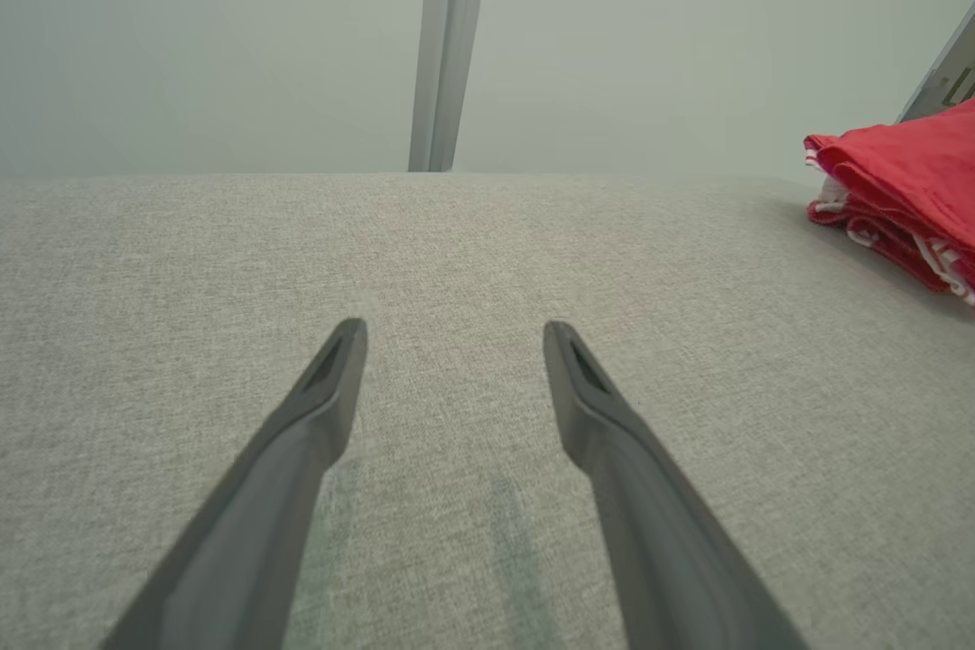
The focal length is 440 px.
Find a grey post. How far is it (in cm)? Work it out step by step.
Pixel: (445, 82)
Endpoints: (415, 83), (465, 88)
Apparent size = √((465 − 415)² + (88 − 83)²) = 50 px
True size ≈ 7.0 cm
Distance = focal length × true size ÷ apparent size = 440 × 7.0 ÷ 50 = 61.6 cm
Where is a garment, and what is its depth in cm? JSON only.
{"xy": [923, 190], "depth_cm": 28.7}
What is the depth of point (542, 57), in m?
0.61
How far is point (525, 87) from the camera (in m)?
0.62
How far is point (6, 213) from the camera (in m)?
0.22
